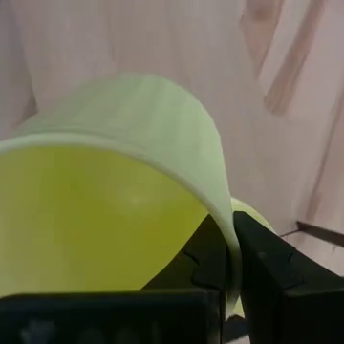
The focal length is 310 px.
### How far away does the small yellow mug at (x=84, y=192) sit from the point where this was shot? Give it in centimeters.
That's 14.9cm.

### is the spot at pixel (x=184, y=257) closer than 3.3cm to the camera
No

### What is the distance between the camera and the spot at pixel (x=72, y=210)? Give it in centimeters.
14.5cm or so.

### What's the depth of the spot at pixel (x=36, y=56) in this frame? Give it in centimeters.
Somewhere near 28.7cm.

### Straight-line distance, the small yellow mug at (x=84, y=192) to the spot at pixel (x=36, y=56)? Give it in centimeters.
My estimate is 19.4cm.

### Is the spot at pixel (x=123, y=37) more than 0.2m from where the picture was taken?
Yes

